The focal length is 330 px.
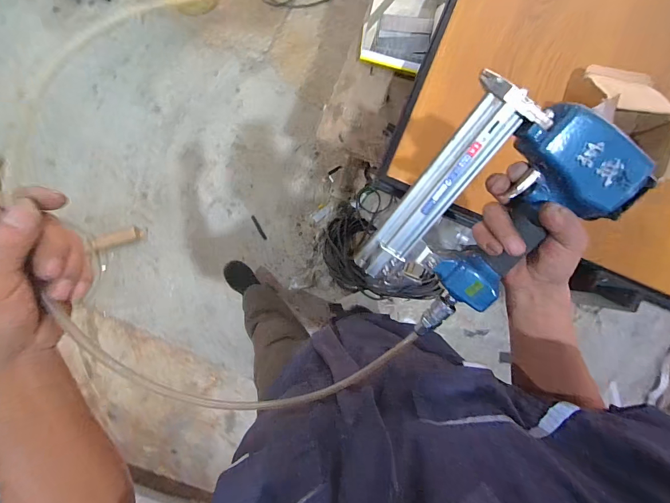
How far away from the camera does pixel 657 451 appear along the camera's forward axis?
235 mm

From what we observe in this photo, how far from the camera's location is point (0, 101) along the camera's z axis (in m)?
1.463

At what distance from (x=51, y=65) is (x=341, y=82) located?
1.548m

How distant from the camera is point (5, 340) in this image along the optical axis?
24.0 cm

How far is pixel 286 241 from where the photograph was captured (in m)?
1.495

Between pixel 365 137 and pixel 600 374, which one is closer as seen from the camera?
pixel 365 137

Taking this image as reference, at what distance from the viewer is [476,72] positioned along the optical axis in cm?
53.5

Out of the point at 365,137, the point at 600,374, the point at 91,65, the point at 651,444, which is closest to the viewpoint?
the point at 651,444

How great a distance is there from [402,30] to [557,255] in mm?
574

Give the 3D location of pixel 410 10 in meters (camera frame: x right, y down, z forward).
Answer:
(0.150, -0.476, 0.660)

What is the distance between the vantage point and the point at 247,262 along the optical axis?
1.480 meters

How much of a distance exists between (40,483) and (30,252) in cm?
20.8

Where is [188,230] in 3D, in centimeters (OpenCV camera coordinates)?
(-64.6, -9.2, 147.6)

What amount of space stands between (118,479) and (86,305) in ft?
4.677

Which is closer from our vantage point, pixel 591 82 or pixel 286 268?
pixel 591 82

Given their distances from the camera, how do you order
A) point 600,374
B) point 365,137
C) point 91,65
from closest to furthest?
1. point 365,137
2. point 91,65
3. point 600,374

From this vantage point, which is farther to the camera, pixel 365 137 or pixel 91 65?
pixel 91 65

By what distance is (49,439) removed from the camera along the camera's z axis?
28.9cm

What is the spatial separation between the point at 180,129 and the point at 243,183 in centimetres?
37.2

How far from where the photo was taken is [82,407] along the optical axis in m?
0.306

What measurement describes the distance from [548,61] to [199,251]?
1.364m

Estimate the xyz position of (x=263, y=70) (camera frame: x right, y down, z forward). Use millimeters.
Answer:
(-326, -825, 1527)

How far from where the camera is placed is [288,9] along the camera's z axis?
5.066 feet
